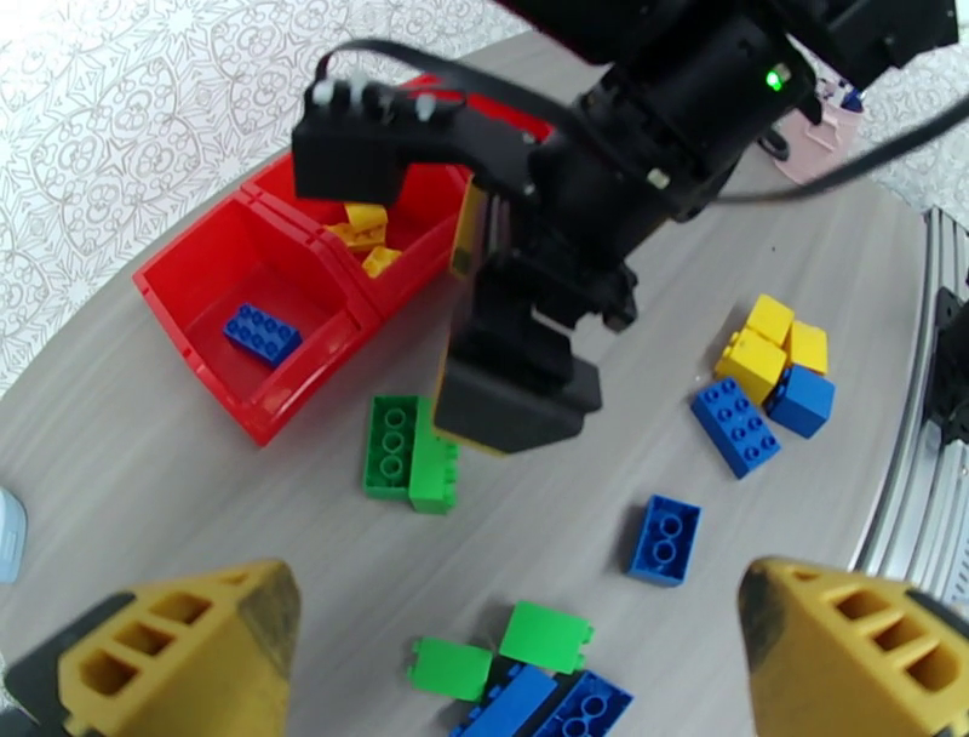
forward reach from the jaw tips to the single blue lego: 131 millimetres
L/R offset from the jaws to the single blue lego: 90 millimetres right
